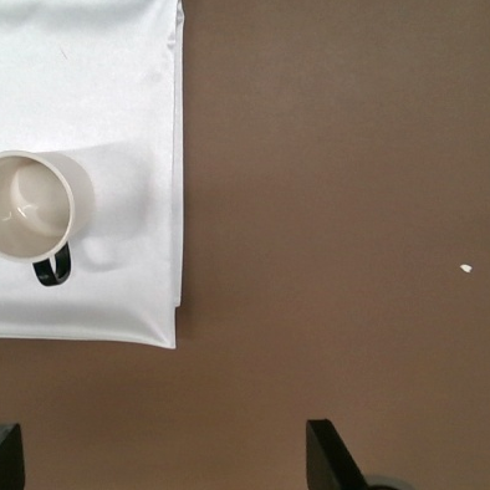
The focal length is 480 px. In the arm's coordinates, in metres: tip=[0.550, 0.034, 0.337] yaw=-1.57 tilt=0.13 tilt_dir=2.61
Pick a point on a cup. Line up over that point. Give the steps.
Cup: pixel (30, 198)
Where the gripper would land: (205, 238)
Offset right in the picture ≈ -0.176 m
Offset up in the picture ≈ 0.043 m
Picture right, in the arm's axes = (cos(yaw), sin(yaw)) = (cos(-1.57), sin(-1.57)) = (0.001, -1.000)
Picture up, in the arm's axes = (-sin(yaw), cos(yaw)) = (1.000, 0.001)
Move = offset right × picture right + offset up × picture up = -0.176 × (0.001, -1.000) + 0.043 × (1.000, 0.001) = (0.043, 0.176) m
Goal = tip + move = (0.550, 0.034) + (0.043, 0.176) = (0.593, 0.210) m
Length of the move = √(0.043² + 0.176²) = 0.181 m
Already lined up (within 0.02 m)? 0.181 ≥ 0.02, so no
